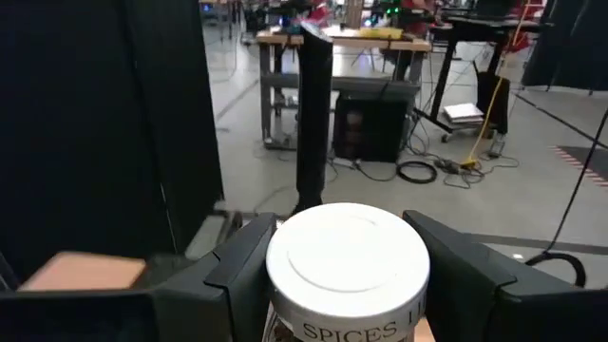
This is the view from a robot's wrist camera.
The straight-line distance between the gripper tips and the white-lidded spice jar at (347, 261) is 3.2 centimeters.
